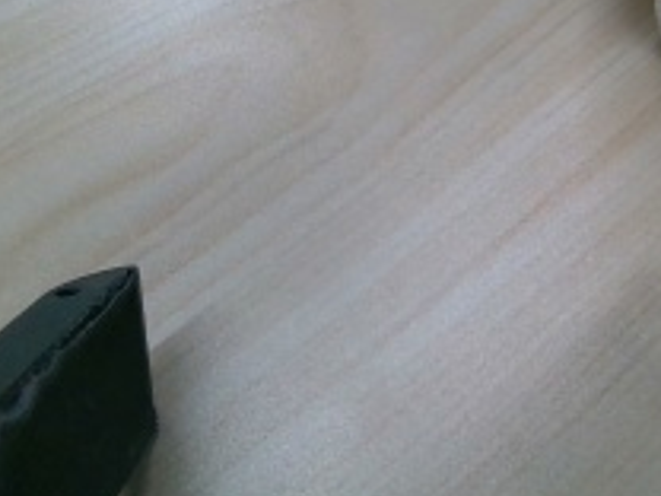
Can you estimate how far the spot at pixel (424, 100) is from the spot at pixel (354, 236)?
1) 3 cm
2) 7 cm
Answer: 1)
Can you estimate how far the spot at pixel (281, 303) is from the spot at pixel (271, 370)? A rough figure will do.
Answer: 1 cm
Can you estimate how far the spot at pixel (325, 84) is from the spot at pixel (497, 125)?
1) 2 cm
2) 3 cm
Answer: 2)
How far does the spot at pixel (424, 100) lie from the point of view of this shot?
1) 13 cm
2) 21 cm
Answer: 1)
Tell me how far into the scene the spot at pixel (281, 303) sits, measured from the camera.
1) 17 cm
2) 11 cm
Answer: 2)
